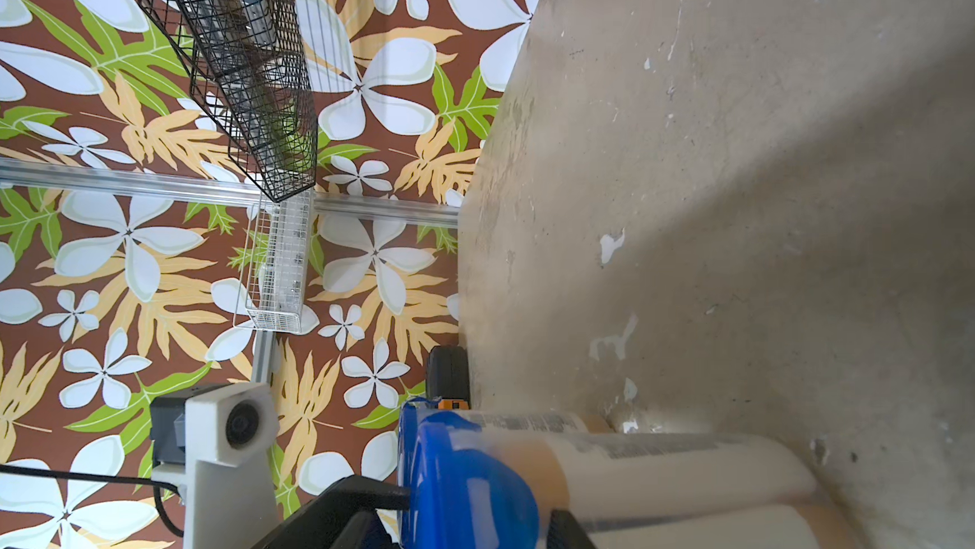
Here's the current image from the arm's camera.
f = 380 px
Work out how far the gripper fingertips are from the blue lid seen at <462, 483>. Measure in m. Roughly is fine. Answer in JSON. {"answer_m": 0.01}
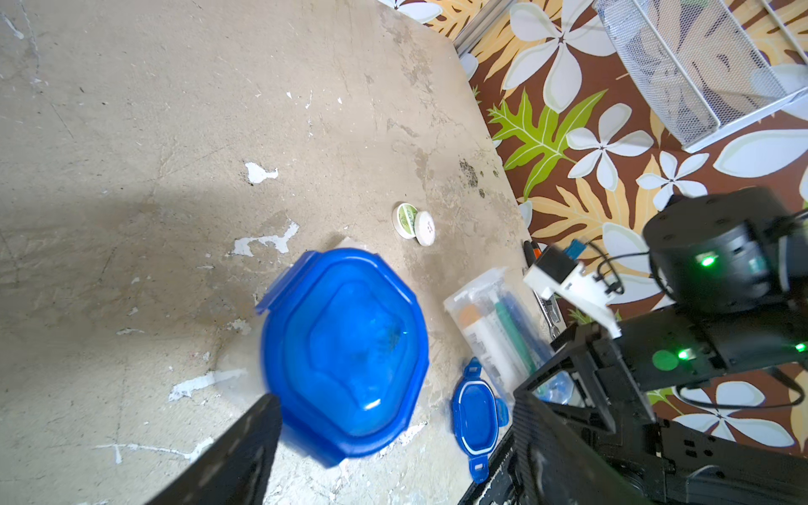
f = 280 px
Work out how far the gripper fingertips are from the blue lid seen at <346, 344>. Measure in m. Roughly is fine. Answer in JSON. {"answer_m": 0.04}
